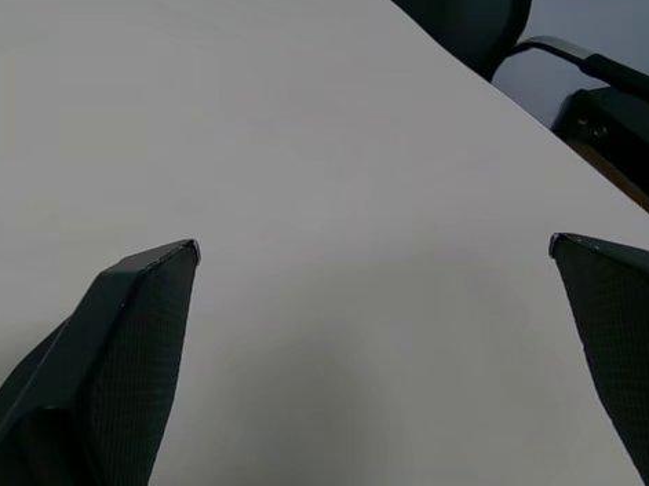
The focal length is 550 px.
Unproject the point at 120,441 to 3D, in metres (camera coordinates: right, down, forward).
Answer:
(-0.026, 0.025, 0.070)

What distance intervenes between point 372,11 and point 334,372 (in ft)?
1.02

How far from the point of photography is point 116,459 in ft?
0.23

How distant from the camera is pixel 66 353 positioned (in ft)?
0.21

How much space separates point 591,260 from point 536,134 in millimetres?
221

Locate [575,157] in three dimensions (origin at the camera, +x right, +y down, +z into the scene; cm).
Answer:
(13.1, -4.5, 28.3)

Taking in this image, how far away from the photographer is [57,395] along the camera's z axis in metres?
0.06

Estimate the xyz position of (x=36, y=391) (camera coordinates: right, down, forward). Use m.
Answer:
(-0.032, 0.016, 0.060)

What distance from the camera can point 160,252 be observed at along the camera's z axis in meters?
0.09

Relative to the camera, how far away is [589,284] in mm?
94

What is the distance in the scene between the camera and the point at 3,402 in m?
0.06

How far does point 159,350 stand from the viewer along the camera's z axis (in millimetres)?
82

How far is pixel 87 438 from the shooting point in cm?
6.2

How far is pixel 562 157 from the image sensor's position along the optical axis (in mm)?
280
